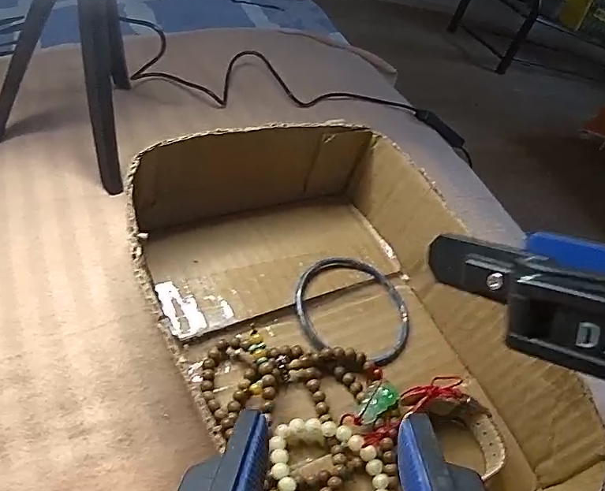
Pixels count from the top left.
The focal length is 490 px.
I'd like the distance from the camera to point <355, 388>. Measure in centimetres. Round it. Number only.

25

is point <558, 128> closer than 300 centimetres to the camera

Yes

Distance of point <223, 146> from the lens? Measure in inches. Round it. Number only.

11

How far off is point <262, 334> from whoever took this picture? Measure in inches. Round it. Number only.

10

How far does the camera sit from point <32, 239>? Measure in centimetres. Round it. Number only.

27

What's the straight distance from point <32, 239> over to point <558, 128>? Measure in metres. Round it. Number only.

1.60

